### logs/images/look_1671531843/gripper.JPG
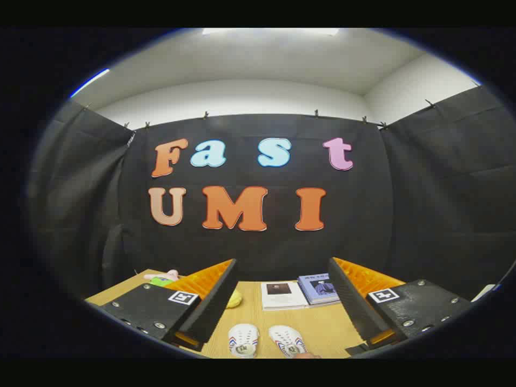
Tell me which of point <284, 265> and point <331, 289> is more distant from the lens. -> point <284, 265>
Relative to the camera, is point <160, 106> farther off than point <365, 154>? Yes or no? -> yes
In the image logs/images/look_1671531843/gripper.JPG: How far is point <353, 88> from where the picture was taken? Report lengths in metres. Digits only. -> 1.7
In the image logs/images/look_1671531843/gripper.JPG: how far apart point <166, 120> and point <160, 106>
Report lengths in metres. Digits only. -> 0.3
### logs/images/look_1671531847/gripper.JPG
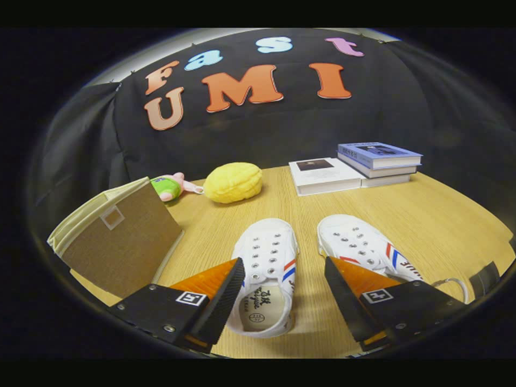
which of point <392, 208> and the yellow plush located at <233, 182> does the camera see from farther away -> yellow plush located at <233, 182>
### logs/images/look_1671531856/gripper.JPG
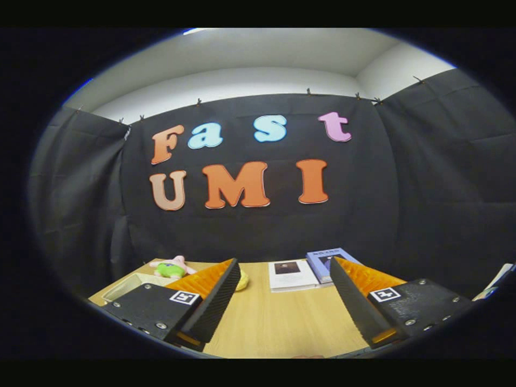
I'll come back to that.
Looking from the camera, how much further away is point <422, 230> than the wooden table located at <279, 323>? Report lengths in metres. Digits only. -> 0.3
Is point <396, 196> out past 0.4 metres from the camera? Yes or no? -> yes
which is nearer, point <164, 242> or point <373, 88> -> point <164, 242>
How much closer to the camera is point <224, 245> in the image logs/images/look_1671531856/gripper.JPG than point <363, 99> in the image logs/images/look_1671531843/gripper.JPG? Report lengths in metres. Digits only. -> 0.8
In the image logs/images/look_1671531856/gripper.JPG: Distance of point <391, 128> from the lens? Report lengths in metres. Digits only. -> 0.8
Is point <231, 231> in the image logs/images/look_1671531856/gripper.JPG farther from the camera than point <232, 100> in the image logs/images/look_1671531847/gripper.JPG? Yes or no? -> yes
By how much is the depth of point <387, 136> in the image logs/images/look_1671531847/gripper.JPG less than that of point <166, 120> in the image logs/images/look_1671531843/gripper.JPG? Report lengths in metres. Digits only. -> 0.9
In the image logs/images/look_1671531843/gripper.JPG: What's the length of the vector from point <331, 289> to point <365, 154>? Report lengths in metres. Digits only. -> 0.9
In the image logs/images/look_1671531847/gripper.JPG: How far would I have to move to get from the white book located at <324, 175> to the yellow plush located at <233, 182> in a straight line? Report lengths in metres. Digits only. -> 0.2
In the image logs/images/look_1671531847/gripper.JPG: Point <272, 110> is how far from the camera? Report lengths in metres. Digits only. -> 0.7
